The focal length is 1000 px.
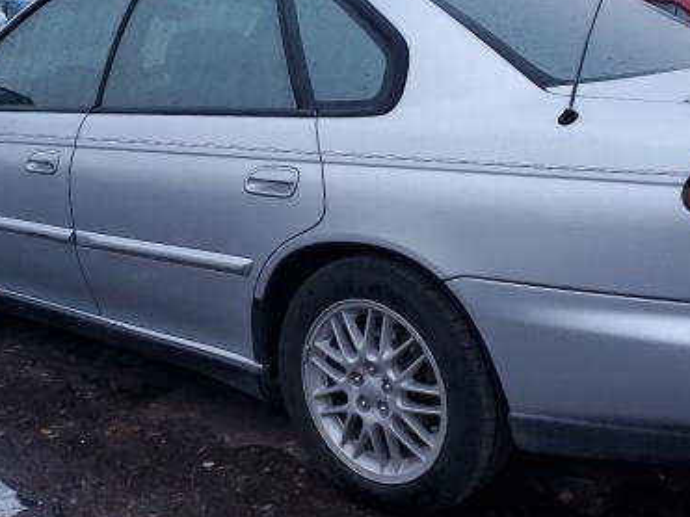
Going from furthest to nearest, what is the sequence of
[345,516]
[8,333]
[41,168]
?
[8,333]
[41,168]
[345,516]

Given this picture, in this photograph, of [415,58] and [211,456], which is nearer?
[415,58]

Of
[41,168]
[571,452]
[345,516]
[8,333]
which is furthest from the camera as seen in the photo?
[8,333]

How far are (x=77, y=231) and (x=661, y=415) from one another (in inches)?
84.5

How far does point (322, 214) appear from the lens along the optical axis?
278 cm

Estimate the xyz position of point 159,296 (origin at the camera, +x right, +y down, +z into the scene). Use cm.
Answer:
(-62, 13, 338)

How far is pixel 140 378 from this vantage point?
13.5ft

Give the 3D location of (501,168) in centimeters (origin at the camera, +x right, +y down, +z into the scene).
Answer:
(39, -22, 245)

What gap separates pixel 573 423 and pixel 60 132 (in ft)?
7.02

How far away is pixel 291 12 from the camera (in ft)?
10.1

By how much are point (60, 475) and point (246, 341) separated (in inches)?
30.0

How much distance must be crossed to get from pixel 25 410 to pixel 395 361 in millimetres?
1702

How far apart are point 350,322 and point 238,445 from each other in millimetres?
853

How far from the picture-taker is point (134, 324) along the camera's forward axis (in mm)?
3558

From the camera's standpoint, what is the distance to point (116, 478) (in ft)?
10.7

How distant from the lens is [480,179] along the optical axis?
2.48 m

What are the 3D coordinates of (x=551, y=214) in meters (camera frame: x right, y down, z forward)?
(0.49, -0.10, 2.35)

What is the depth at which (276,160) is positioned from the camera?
290 cm

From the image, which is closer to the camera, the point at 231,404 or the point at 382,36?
the point at 382,36

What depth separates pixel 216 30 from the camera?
329cm

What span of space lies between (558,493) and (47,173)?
209cm

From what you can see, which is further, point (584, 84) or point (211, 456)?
point (211, 456)

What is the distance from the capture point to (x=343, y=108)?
283 centimetres
